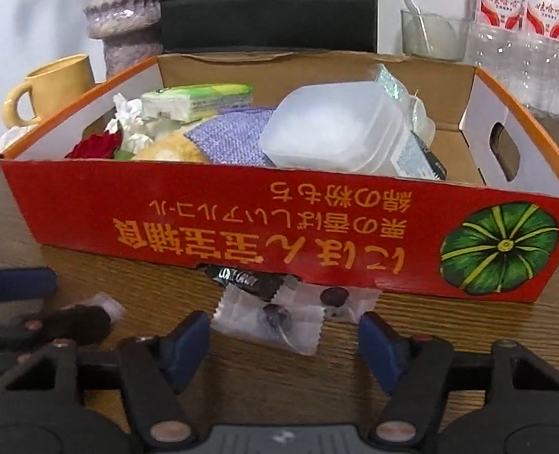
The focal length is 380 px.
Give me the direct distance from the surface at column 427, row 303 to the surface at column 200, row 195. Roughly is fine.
12 cm
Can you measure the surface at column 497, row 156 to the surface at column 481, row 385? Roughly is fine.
22 cm
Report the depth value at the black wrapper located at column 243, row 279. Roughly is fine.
19 cm
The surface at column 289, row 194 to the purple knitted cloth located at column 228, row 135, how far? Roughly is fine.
6 cm
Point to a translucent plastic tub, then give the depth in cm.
column 330, row 128, 16 cm
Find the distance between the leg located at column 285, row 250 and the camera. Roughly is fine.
no leg in view
